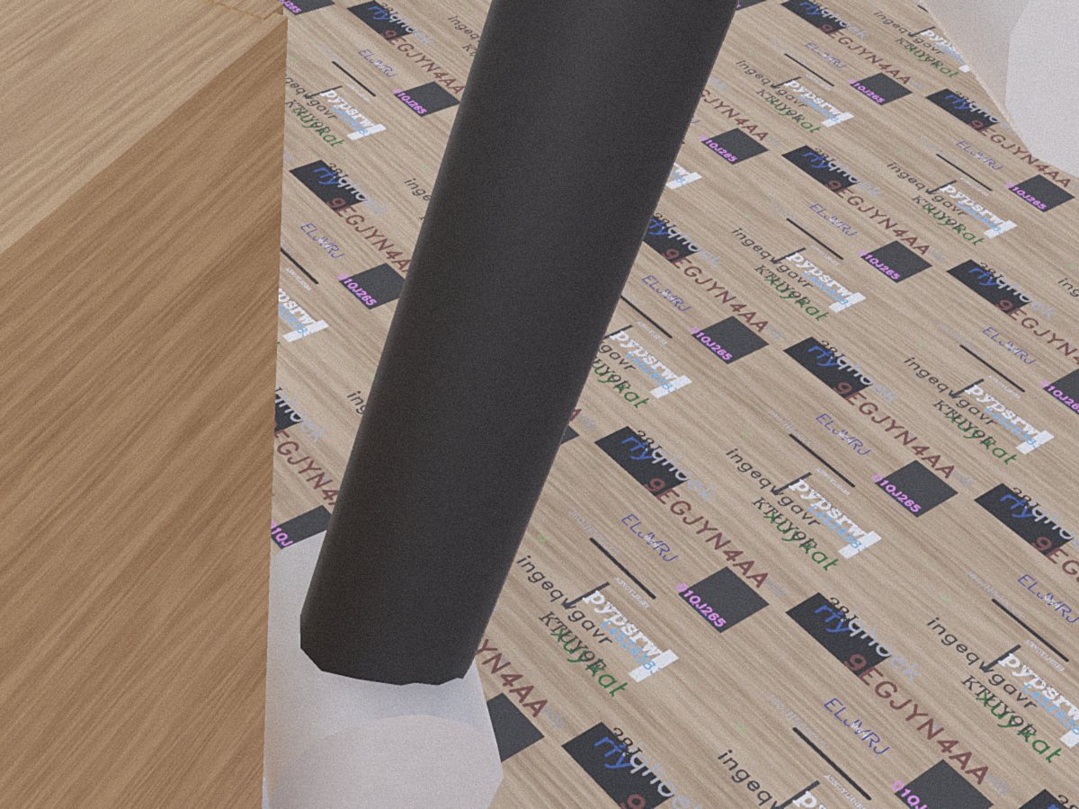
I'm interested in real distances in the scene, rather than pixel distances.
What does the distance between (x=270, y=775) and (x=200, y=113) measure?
1.213 ft

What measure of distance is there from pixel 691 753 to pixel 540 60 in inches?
18.77

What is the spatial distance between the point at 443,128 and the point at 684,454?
353 mm

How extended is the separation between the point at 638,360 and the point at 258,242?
2.354ft

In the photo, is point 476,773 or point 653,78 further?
point 476,773

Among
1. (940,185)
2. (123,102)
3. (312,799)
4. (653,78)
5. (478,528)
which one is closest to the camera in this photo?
(123,102)

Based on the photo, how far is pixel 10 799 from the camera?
0.413 metres

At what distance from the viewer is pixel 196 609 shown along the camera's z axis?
0.476m

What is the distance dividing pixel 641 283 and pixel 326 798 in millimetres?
569

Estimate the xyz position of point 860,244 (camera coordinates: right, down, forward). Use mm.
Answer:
(219, -109, 1256)

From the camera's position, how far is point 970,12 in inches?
18.00

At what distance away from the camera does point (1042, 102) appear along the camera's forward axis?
1.482 feet

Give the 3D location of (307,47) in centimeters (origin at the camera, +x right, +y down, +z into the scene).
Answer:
(-17.1, -26.4, 136.2)

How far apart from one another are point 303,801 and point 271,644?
63 millimetres

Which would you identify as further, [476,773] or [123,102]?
[476,773]

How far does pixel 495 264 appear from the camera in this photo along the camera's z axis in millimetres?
566

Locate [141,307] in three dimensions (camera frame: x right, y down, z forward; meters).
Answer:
(-0.083, -0.020, 0.386)

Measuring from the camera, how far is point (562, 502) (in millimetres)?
1034

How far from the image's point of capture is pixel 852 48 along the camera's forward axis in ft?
4.779

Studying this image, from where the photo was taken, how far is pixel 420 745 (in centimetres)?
68.5

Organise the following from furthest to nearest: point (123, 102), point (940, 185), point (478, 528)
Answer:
1. point (940, 185)
2. point (478, 528)
3. point (123, 102)

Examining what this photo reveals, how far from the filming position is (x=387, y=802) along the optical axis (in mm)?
704
